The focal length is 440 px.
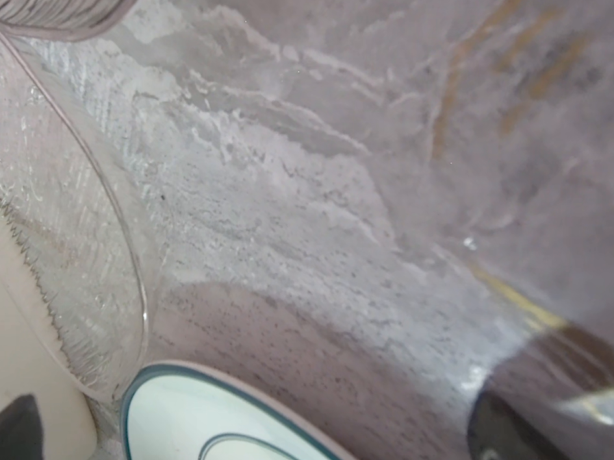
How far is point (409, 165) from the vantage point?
0.091m

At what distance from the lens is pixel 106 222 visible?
0.172 metres

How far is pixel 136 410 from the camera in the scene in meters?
0.184

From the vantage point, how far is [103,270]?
0.189 m

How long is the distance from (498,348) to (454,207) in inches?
1.15

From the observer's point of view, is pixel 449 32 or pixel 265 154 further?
pixel 265 154

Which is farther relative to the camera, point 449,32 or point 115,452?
point 115,452

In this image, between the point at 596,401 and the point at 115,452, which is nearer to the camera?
the point at 596,401

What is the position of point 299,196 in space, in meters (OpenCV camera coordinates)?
(-0.002, -0.008, 0.110)

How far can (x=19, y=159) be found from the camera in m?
0.200

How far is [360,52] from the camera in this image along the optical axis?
0.283 feet

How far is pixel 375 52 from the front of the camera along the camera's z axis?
0.278 ft

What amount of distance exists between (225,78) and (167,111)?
0.089 ft

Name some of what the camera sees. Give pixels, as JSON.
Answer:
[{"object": "clear glass plate", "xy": [43, 207]}]

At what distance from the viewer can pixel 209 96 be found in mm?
113

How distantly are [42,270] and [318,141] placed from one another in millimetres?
207

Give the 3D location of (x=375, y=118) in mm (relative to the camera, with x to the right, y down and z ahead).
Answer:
(14, -22, 91)
